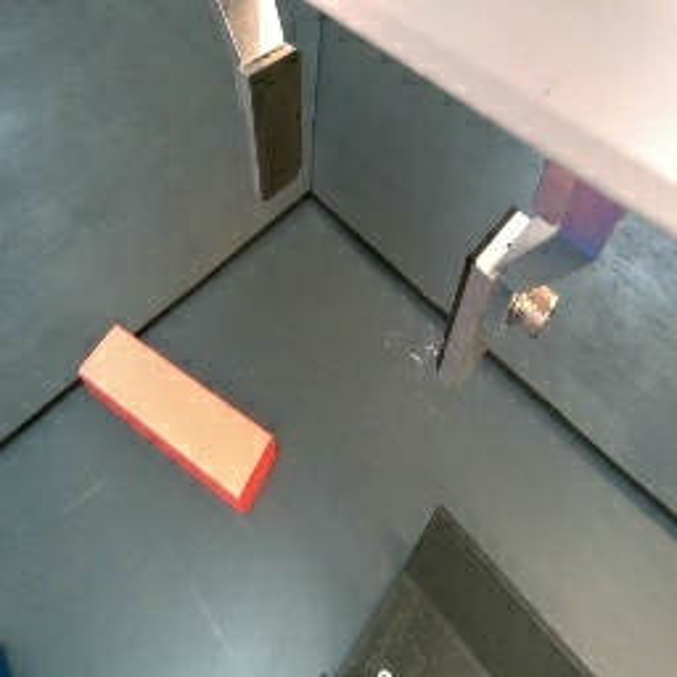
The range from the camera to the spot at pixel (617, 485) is 11.6in.
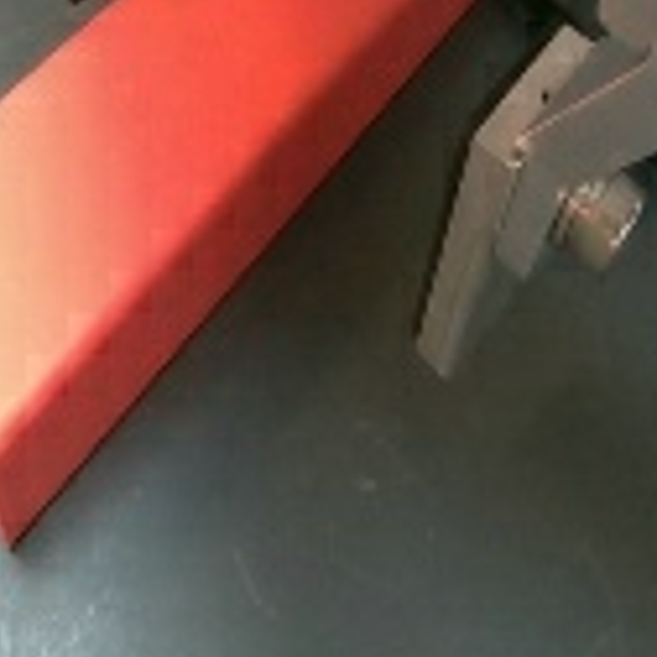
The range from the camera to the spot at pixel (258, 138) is 5.5in.
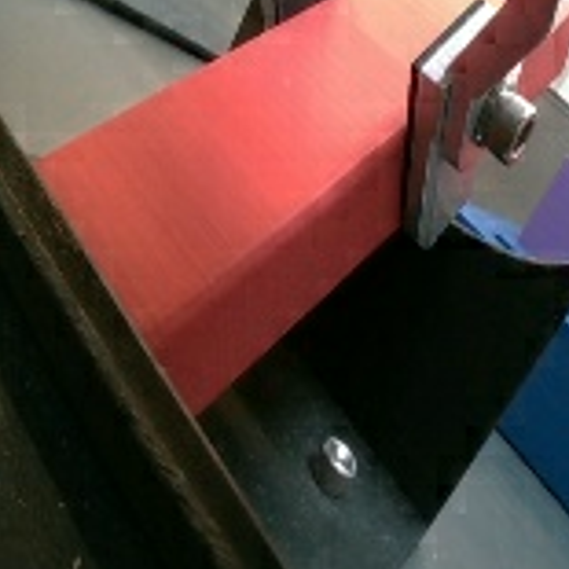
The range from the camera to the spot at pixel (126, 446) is 3.4in.
